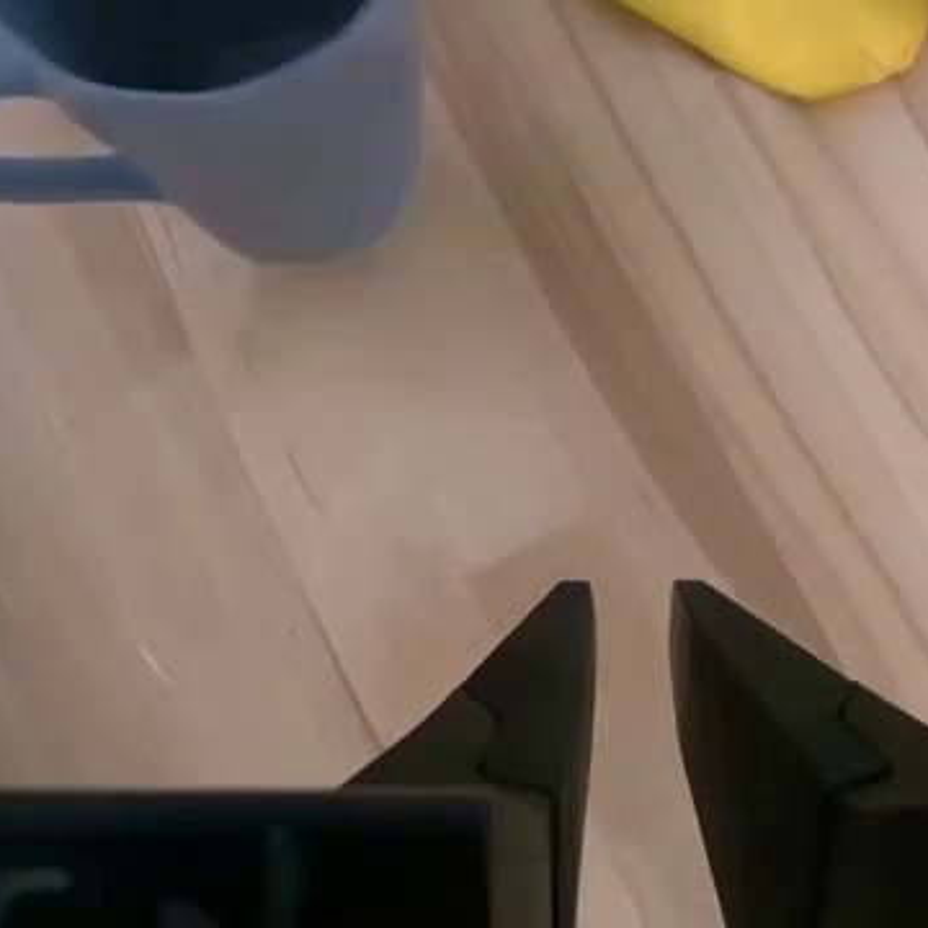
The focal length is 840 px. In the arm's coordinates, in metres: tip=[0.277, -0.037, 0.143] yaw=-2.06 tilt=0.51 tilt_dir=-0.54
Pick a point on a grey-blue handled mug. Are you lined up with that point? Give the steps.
Grey-blue handled mug: at (246, 99)
Where the gripper would land: (583, 604)
Offset right in the picture ≈ -0.070 m
Offset up in the picture ≈ 0.096 m
Picture right, in the arm's axes = (cos(yaw), sin(yaw)) = (cos(-2.06), sin(-2.06)) = (-0.470, -0.883)
Picture up, in the arm's axes = (-sin(yaw), cos(yaw)) = (0.883, -0.470)
Move = offset right × picture right + offset up × picture up = -0.070 × (-0.470, -0.883) + 0.096 × (0.883, -0.470) = (0.118, 0.017) m
Target = tip + move = (0.277, -0.037) + (0.118, 0.017) = (0.395, -0.020) m
Length of the move = √(0.118² + 0.017²) = 0.119 m
Lined up (within 0.02 m)? 0.119 ≥ 0.02, so no
